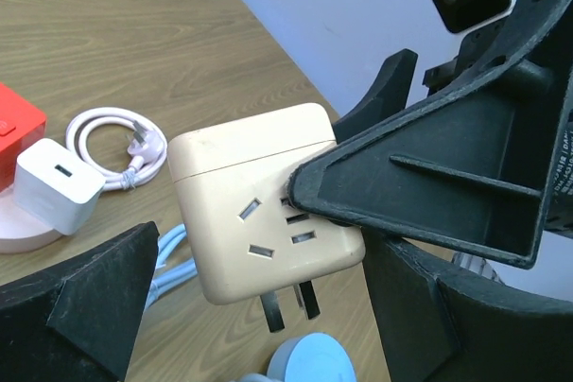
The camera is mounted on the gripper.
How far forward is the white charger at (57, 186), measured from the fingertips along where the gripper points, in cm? About 8.1 centimetres along the axis.
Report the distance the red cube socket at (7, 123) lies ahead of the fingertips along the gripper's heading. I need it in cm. Looks like 11.2 centimetres.
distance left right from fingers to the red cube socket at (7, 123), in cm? Something like 17.6 centimetres to the left.
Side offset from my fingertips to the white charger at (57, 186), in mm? Just about 143 millimetres to the left.
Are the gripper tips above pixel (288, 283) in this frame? Yes.
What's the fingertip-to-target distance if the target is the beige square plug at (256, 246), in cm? About 3.0 centimetres.
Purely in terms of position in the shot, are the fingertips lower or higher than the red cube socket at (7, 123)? The fingertips are lower in the shot.
